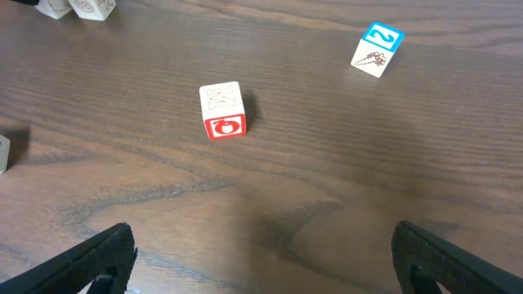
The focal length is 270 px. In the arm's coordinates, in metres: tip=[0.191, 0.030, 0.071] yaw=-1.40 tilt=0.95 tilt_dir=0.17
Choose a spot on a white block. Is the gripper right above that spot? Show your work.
White block: pixel (93, 11)
Going straight down, the gripper lands at: (259, 267)
Offset right in the picture ≈ -0.171 m
Offset up in the picture ≈ 0.237 m
Picture right, in the arm's axes = (cos(yaw), sin(yaw)) = (cos(-1.40), sin(-1.40)) = (0.170, -0.985)
Picture up, in the arm's axes = (-sin(yaw), cos(yaw)) = (0.985, 0.170)
Move = offset right × picture right + offset up × picture up = -0.171 × (0.170, -0.985) + 0.237 × (0.985, 0.170) = (0.204, 0.209) m
Target = tip + move = (0.191, 0.030) + (0.204, 0.209) = (0.395, 0.239) m
Length of the move = √(0.204² + 0.209²) = 0.292 m
Lined up (within 0.02 m)? 0.292 ≥ 0.02, so no
